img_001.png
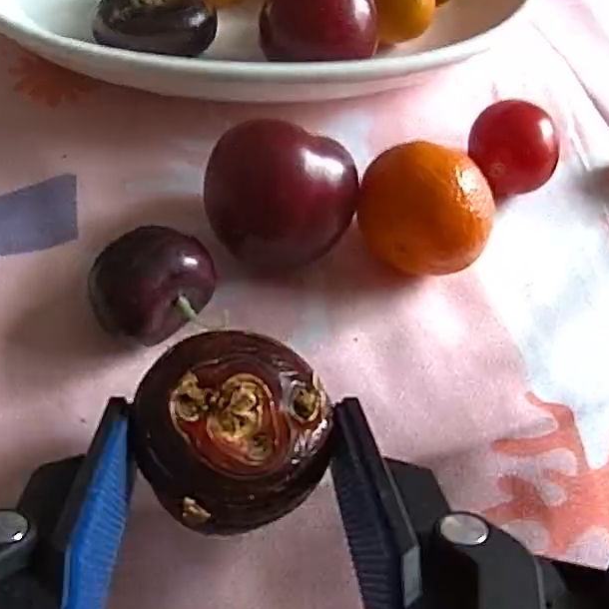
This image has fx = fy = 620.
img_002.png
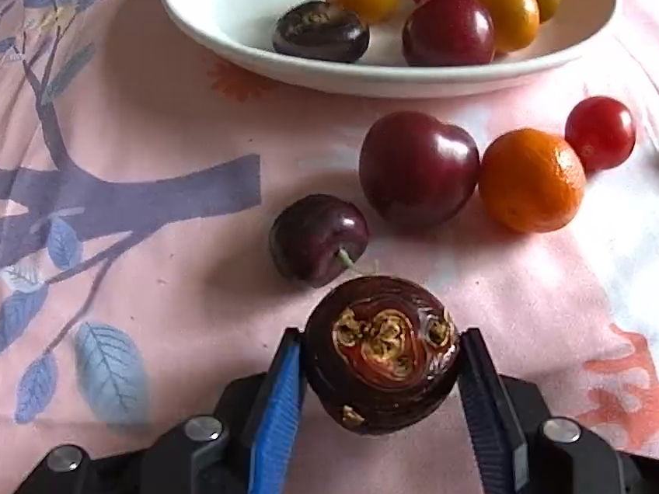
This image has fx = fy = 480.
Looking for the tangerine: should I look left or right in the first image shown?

right

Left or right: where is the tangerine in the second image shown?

right

